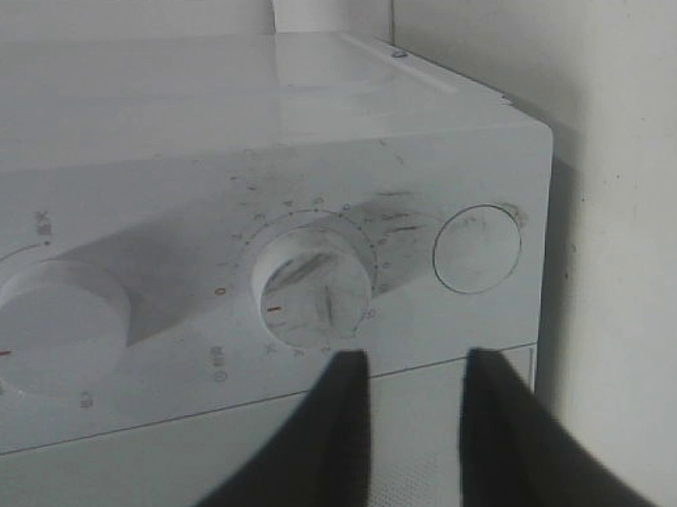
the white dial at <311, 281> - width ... 0.035 m.
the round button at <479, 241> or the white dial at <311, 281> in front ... The white dial.
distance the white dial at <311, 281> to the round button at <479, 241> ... 0.068 m.
